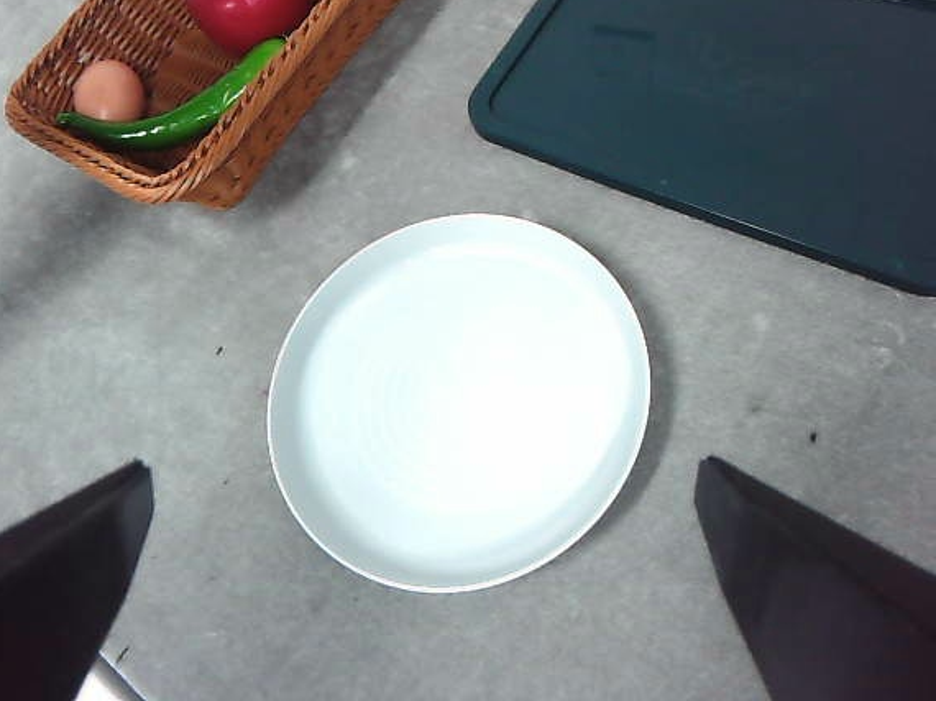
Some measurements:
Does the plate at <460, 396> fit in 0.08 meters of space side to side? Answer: no
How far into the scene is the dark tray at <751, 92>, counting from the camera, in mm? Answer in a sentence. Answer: Looking through the camera, the dark tray at <751, 92> is about 382 millimeters away.
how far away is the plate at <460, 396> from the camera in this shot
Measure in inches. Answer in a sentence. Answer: Looking through the camera, the plate at <460, 396> is about 14.2 inches away.
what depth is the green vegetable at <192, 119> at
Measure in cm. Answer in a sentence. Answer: The z-distance from the camera to the green vegetable at <192, 119> is 46.2 centimeters.
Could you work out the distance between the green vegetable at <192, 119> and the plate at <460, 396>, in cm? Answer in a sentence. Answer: The green vegetable at <192, 119> and the plate at <460, 396> sit about 25.0 centimeters from each other.
